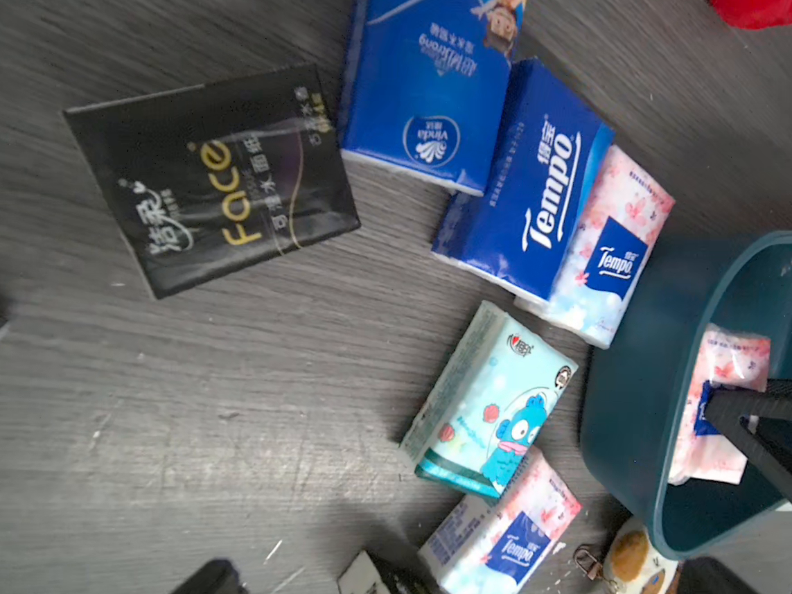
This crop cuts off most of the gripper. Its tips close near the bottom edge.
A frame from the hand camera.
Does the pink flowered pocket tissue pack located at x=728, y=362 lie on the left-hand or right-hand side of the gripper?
Right.
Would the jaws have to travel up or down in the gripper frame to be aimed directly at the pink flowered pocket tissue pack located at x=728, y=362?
Down.
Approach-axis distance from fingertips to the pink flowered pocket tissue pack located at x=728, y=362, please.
~12.8 centimetres.
